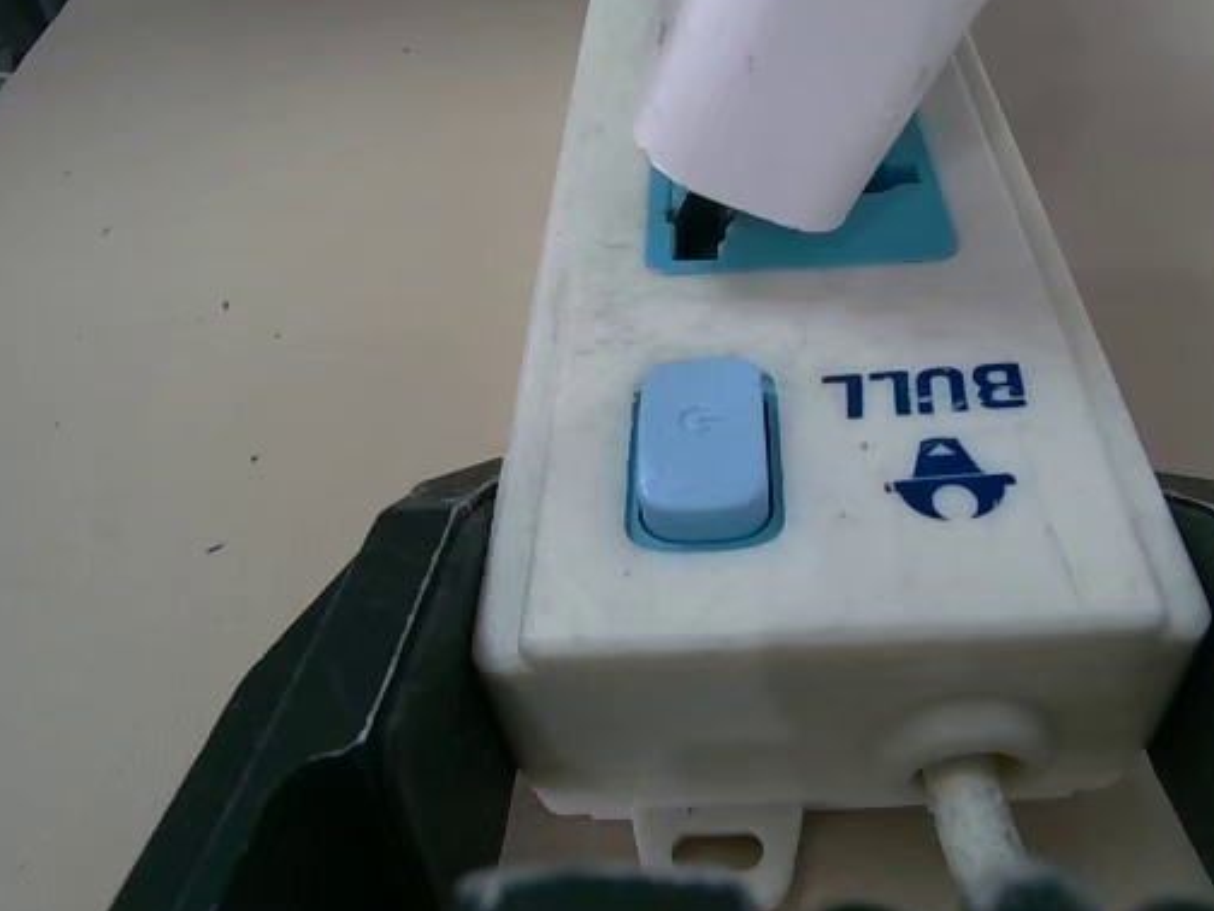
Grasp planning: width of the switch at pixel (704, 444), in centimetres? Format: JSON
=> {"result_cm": 1.1}
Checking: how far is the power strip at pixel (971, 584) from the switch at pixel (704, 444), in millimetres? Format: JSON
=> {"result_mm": 23}
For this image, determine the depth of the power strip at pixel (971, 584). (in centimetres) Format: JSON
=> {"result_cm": 7.0}
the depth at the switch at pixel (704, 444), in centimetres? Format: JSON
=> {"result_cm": 7.6}
